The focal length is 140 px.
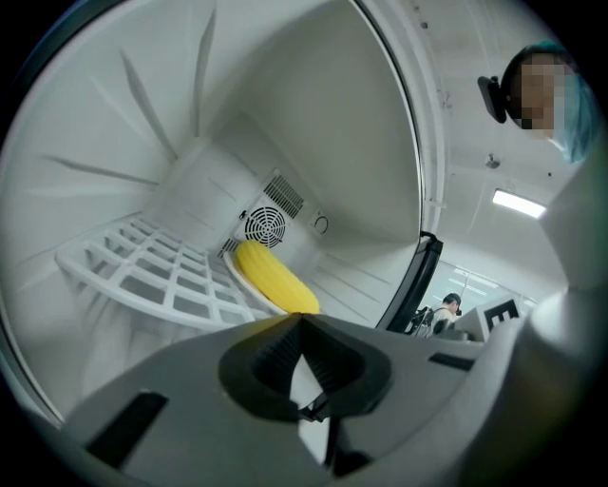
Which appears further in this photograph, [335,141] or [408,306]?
[408,306]

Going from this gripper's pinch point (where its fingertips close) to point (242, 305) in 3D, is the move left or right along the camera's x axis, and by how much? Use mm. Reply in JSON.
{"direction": "left", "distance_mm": 65}

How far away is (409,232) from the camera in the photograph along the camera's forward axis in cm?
23.6

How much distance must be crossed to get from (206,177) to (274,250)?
17.8 cm

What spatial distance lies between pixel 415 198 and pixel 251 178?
25.4 centimetres

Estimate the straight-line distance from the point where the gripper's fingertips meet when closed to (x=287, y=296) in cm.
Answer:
5.0

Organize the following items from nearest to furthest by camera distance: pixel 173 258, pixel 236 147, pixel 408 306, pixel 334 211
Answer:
pixel 173 258
pixel 236 147
pixel 408 306
pixel 334 211

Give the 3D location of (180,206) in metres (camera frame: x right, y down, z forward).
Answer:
(-0.176, -0.053, 0.165)

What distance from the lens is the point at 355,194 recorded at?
243 mm

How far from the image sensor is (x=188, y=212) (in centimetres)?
17.4

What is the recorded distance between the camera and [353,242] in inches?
13.12

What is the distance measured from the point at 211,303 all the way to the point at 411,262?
0.330 meters

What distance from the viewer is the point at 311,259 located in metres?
0.365

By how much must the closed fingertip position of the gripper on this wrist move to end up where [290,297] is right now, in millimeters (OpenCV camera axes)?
(-23, 5, 41)

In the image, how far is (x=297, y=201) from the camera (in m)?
0.287

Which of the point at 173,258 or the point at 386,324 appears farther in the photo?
the point at 386,324

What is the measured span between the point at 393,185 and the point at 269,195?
0.202 meters

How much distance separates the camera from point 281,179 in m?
0.251

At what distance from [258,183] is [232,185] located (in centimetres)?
4.5

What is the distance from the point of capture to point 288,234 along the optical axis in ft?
0.980

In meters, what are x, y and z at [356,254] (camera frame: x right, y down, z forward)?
(0.122, 0.024, 0.315)

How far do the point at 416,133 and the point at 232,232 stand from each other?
284 mm

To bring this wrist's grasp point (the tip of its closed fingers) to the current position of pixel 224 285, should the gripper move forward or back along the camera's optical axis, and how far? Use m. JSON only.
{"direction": "forward", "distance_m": 0.028}

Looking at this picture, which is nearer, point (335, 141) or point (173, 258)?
point (173, 258)

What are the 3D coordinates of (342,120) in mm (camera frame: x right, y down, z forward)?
(45, -141, 130)

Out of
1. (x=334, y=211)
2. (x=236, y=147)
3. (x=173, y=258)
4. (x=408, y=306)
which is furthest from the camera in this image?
(x=334, y=211)

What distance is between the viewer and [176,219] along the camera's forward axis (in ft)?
0.543
